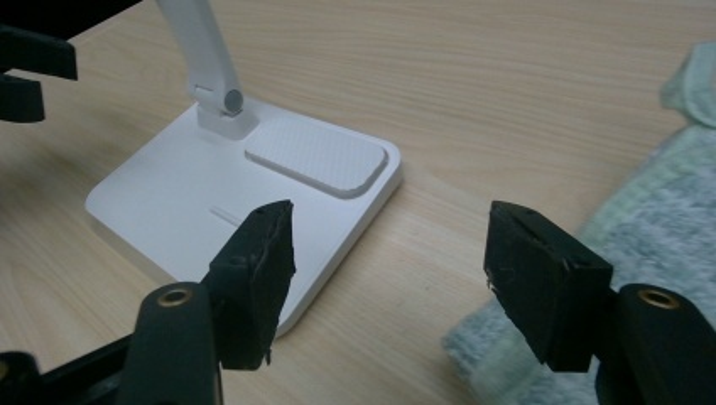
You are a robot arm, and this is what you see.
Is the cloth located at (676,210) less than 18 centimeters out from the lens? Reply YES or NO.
YES
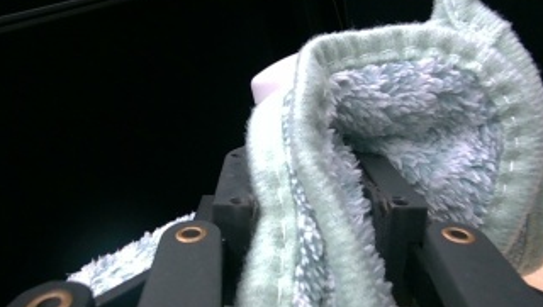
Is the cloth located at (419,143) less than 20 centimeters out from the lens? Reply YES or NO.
YES
